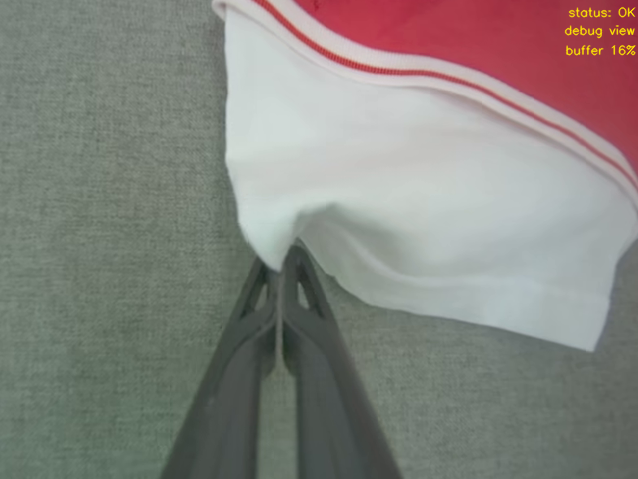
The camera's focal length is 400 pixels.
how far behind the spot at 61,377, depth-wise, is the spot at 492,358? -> 1.4 inches.
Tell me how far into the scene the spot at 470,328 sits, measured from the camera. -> 5.3 inches.
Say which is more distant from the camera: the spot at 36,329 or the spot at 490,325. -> The spot at 490,325.
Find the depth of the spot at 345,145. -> 4.9 inches.
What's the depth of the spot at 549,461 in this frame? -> 5.2 inches.
